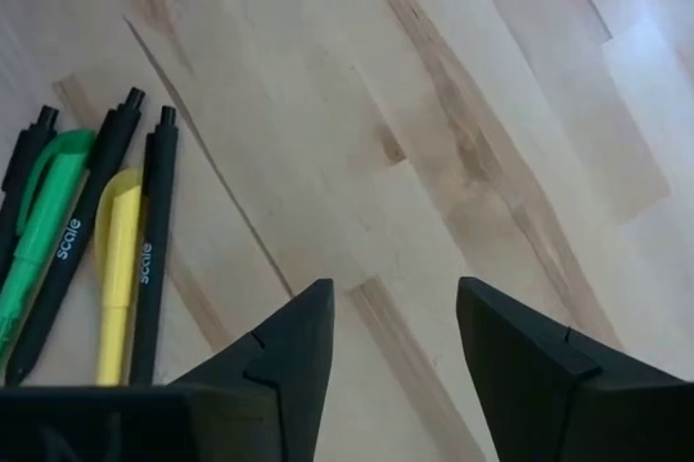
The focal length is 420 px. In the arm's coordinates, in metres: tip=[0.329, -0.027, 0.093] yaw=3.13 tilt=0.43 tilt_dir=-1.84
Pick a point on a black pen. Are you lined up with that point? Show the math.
Black pen: pixel (112, 143)
Going straight down, the gripper lands at: (363, 278)
Gap right in the picture: about -0.116 m
Gap up in the picture: about 0.062 m
Picture right, in the arm's axes = (cos(yaw), sin(yaw)) = (cos(3.13), sin(3.13)) = (-1.000, 0.012)
Picture up, in the arm's axes = (-sin(yaw), cos(yaw)) = (-0.012, -1.000)
Move = gap right * picture right + gap up * picture up = -0.116 * (-1.000, 0.012) + 0.062 * (-0.012, -1.000) = (0.115, -0.063) m
New position = tip + move = (0.329, -0.027) + (0.115, -0.063) = (0.444, -0.090) m
Length of the move = sqrt(0.115^2 + (-0.063)^2) = 0.131 m
Lined up (within 0.02 m)? 0.131 >= 0.02, so no
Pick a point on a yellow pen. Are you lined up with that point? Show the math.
Yellow pen: pixel (124, 198)
Going straight down, the gripper lands at: (363, 278)
Gap right in the picture: about -0.108 m
Gap up in the picture: about 0.037 m
Picture right, in the arm's axes = (cos(yaw), sin(yaw)) = (cos(3.13), sin(3.13)) = (-1.000, 0.012)
Picture up, in the arm's axes = (-sin(yaw), cos(yaw)) = (-0.012, -1.000)
Move = gap right * picture right + gap up * picture up = -0.108 * (-1.000, 0.012) + 0.037 * (-0.012, -1.000) = (0.108, -0.038) m
New position = tip + move = (0.329, -0.027) + (0.108, -0.038) = (0.437, -0.065) m
Length of the move = sqrt(0.108^2 + (-0.038)^2) = 0.114 m
Lined up (within 0.02 m)? 0.114 >= 0.02, so no
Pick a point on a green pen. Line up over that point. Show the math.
Green pen: pixel (66, 149)
Going straight down, the gripper lands at: (363, 278)
Gap right in the picture: about -0.134 m
Gap up in the picture: about 0.058 m
Picture right, in the arm's axes = (cos(yaw), sin(yaw)) = (cos(3.13), sin(3.13)) = (-1.000, 0.012)
Picture up, in the arm's axes = (-sin(yaw), cos(yaw)) = (-0.012, -1.000)
Move = gap right * picture right + gap up * picture up = -0.134 * (-1.000, 0.012) + 0.058 * (-0.012, -1.000) = (0.133, -0.060) m
New position = tip + move = (0.329, -0.027) + (0.133, -0.060) = (0.462, -0.087) m
Length of the move = sqrt(0.133^2 + (-0.060)^2) = 0.146 m
Lined up before moving (within 0.02 m)? 0.146 >= 0.02, so no
